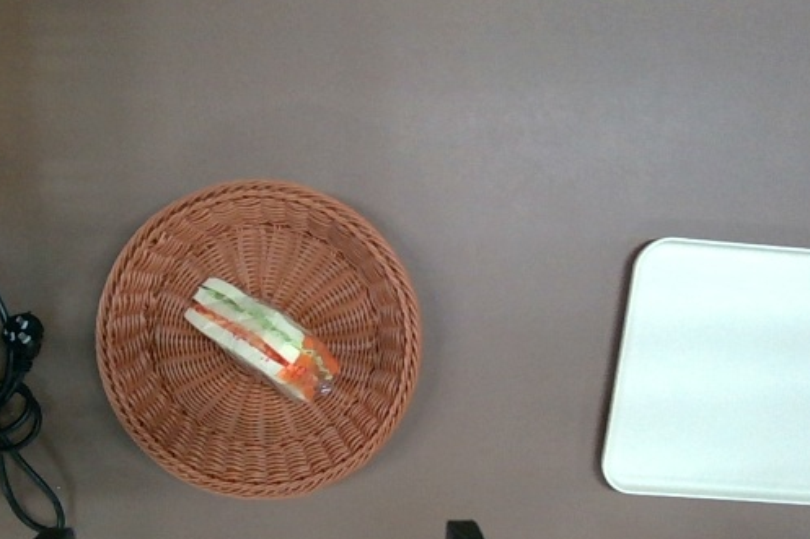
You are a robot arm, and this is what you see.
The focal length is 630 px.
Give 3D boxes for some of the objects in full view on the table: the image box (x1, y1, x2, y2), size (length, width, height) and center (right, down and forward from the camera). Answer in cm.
1. brown wicker basket: [98, 181, 420, 498], [28.4, 28.3, 5.6], [-13.3, 6.5, 58.4] cm

